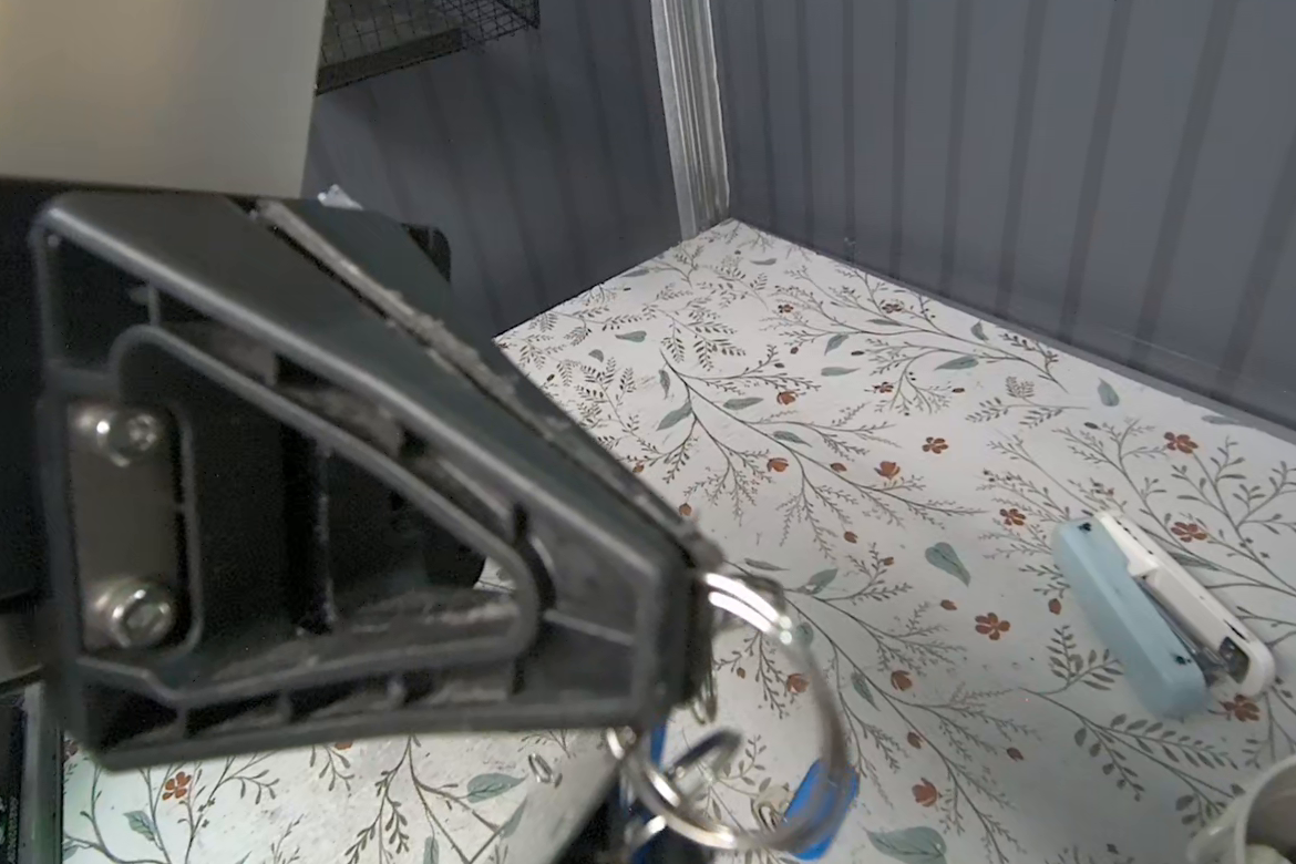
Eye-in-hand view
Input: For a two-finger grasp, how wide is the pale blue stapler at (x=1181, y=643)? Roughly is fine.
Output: About 5 centimeters.
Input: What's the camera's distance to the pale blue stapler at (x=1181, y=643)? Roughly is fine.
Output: About 35 centimeters.
